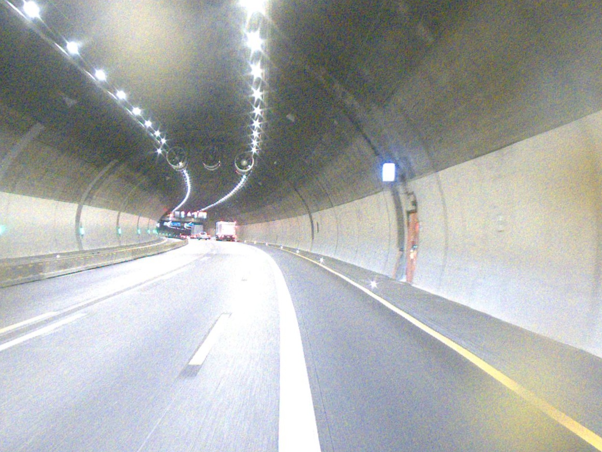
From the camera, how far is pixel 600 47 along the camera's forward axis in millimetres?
9794

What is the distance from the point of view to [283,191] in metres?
76.6

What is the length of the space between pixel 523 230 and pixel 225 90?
1037 inches

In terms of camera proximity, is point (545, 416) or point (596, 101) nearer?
point (545, 416)

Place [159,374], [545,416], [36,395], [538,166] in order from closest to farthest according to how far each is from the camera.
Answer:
[545,416]
[36,395]
[159,374]
[538,166]

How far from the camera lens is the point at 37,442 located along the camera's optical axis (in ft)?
20.2

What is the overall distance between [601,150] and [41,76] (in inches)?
983

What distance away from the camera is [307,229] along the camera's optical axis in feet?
243

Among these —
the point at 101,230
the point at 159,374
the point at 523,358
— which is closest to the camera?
the point at 159,374

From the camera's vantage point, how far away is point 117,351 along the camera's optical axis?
11055 millimetres

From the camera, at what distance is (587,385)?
861cm

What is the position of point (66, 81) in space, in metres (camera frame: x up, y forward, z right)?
(5.44, 33.47, -9.28)

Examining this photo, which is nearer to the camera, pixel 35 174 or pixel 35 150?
pixel 35 150

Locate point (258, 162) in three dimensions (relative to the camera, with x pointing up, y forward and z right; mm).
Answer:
(4657, 65138, -3260)

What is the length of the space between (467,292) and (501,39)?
718 cm

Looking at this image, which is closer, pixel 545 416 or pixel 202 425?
pixel 202 425

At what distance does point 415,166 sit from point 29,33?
12.8 meters

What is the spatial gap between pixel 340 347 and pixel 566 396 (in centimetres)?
417

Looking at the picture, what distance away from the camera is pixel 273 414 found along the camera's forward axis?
23.8 ft

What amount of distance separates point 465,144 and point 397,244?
40.5 ft

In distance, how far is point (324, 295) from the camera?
2165 centimetres

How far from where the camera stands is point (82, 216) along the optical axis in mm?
58126

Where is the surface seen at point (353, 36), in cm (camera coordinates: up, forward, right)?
(422, 1971, 123)
